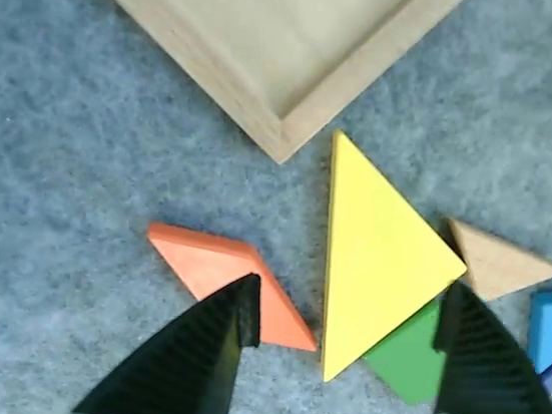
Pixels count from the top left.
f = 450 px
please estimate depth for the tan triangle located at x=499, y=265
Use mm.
Depth: 156mm.
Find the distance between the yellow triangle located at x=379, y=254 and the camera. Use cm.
Estimated at 15.2cm.
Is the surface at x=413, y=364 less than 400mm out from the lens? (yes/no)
yes
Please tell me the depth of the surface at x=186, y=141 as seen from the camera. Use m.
The surface at x=186, y=141 sits about 0.143m away.
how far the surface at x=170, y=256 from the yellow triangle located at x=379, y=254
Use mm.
Roughly 69mm.
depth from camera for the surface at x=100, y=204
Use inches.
Close to 5.8in.
